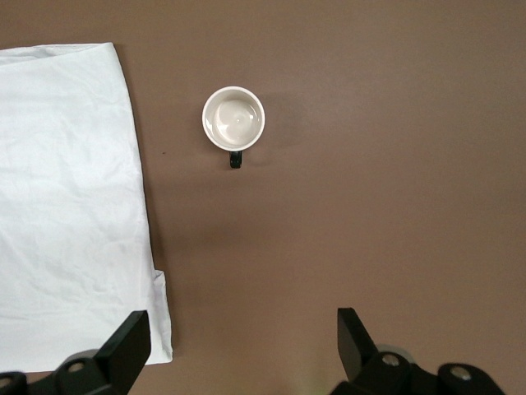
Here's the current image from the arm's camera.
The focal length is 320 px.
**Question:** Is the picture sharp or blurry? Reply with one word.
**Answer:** Sharp

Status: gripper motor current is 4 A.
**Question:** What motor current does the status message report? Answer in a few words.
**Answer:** 4 A

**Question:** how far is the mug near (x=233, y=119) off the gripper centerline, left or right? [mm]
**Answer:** left by 39

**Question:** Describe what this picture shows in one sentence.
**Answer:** A mug sits on a plain brown surface to the right of a white cloth, with two black gripper parts showing at the bottom edge.

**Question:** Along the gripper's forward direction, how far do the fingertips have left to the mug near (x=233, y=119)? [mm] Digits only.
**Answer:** 406

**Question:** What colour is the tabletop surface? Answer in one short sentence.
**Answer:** The surface is brown.

